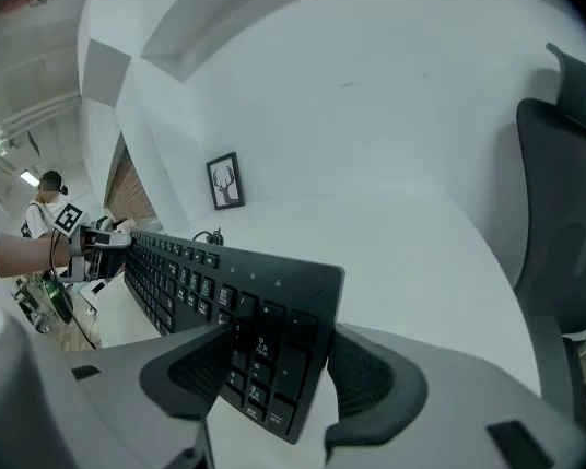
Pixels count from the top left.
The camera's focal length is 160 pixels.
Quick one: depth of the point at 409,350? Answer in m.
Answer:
Looks like 0.059 m.
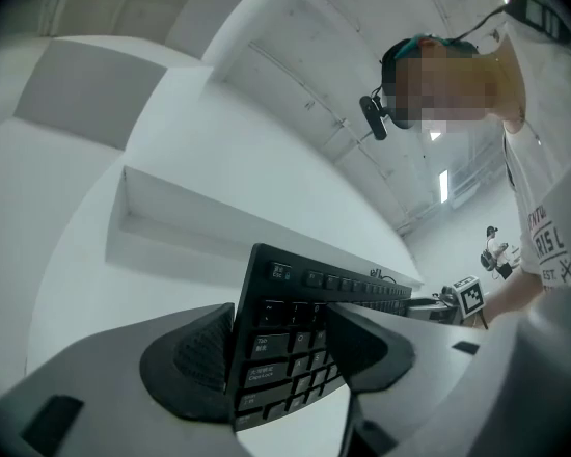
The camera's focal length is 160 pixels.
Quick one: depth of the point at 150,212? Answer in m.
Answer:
Looks like 0.329 m.
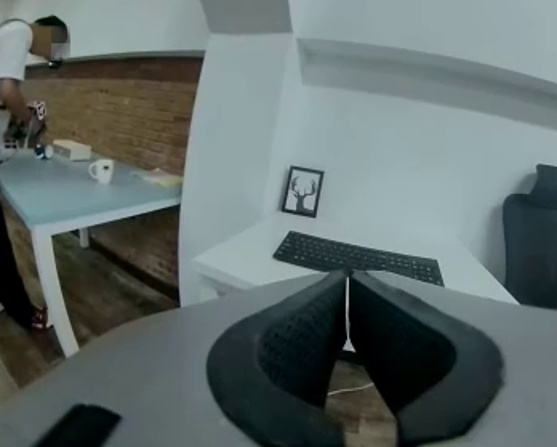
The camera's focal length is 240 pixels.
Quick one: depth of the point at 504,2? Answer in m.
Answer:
Looks like 0.380 m.
